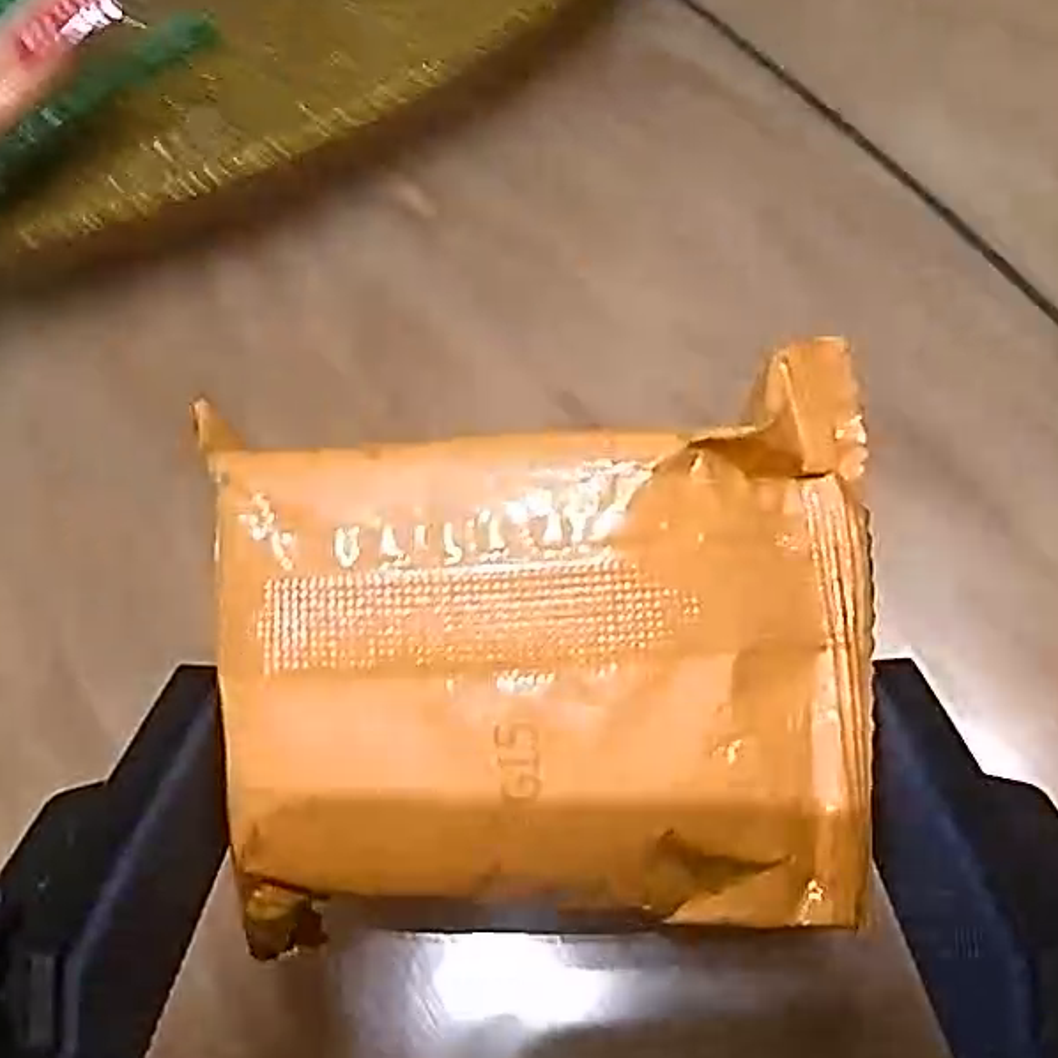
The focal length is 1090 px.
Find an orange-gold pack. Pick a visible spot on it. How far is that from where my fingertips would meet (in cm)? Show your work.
Where the fingertips would meet: pixel (552, 697), depth ≈ 12.9 cm
Orange-gold pack: pixel (542, 667), depth ≈ 10.1 cm
Forward = object depth − fingertip depth = 10.1 − 12.9 = -2.8 cm
Right of the fingertips ≈ -0.1 cm
Down from the fingertips ≈ -1.1 cm
Distance = √(forward² + right² + down²) = √((-2.8)² + (-0.1)² + (-1.1)²) = 3.0 cm
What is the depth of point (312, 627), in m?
0.103
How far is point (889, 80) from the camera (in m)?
0.215
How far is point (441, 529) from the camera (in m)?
0.106
